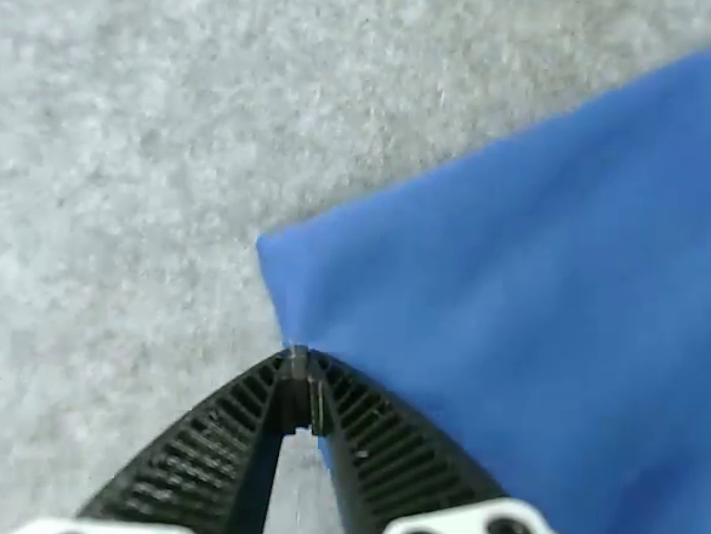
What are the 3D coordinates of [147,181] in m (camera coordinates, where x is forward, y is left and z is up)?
(0.143, 0.054, 0.022)

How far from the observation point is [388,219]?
0.136 m

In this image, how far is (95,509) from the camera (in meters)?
0.078

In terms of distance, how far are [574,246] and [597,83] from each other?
45 millimetres

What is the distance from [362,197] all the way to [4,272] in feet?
0.316

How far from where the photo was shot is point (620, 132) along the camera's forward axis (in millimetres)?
140

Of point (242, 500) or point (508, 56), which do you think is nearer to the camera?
point (242, 500)

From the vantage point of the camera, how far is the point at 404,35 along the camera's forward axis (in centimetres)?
14.4

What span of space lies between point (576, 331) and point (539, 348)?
10mm

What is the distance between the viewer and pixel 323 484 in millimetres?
153

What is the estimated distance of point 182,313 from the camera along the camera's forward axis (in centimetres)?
14.6

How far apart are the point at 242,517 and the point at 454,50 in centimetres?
12.1

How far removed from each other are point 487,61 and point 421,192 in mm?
41

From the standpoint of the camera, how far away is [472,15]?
14.5cm

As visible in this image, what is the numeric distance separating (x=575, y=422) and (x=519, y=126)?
3.04 inches

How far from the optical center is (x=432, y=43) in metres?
0.145

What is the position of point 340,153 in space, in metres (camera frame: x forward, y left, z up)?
(0.146, 0.004, 0.030)

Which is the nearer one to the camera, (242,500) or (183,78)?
(242,500)

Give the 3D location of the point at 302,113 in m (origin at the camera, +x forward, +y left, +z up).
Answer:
(0.144, 0.014, 0.040)

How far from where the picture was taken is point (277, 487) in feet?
0.499
